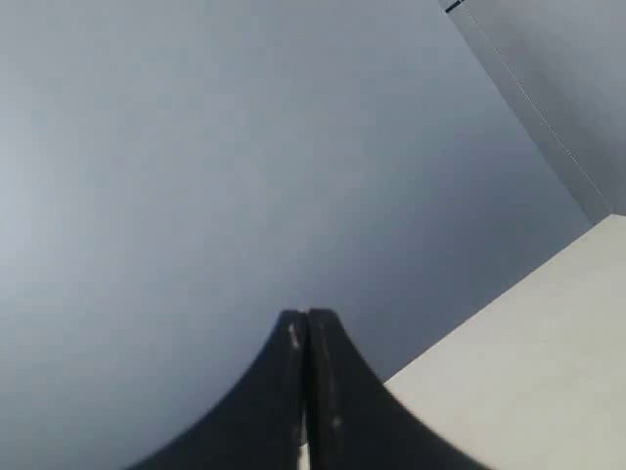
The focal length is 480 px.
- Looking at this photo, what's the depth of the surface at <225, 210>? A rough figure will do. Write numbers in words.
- eight hundred sixty-seven millimetres
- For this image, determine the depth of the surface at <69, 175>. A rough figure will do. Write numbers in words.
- eight hundred thirty-three millimetres
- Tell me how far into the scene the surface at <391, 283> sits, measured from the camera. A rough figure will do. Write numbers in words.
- nine hundred millimetres
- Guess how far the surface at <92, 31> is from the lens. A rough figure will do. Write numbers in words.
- eight hundred twenty-six millimetres
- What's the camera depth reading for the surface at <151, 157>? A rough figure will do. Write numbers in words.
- eight hundred forty-seven millimetres
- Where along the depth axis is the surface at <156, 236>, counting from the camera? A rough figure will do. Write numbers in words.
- eight hundred fifty-seven millimetres
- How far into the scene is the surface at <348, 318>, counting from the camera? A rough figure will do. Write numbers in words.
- eight hundred ninety-five millimetres
